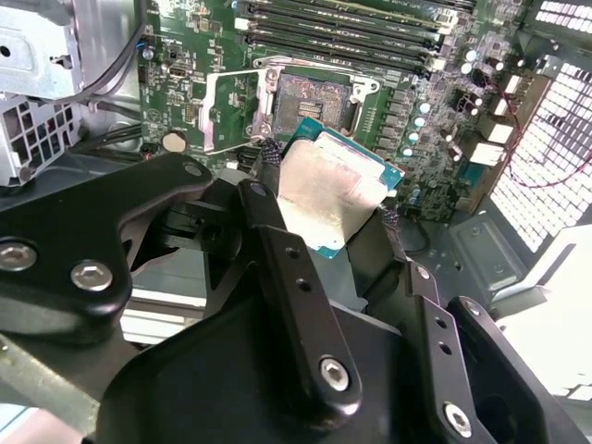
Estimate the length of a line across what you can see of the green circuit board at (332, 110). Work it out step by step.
Physical span ≈ 26.4 cm
Endpoints: (142, 110), (454, 110)
Apparent span = 454 − 142 = 312 px
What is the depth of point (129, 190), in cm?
8.6
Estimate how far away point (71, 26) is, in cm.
21.3
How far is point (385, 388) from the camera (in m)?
0.074
